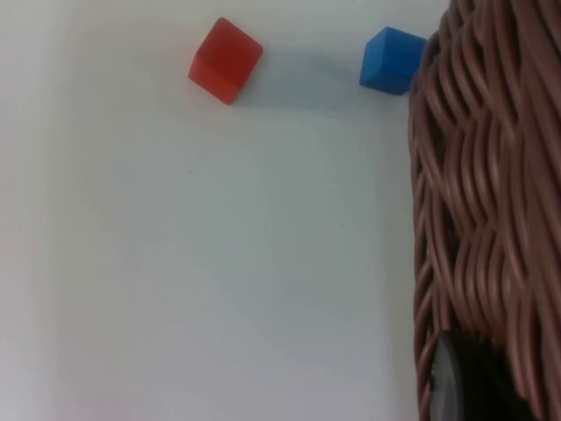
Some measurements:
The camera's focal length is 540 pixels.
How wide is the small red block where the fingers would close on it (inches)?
about 1.2 inches

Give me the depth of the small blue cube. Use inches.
about 12.9 inches

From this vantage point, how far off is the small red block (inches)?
about 11.5 inches

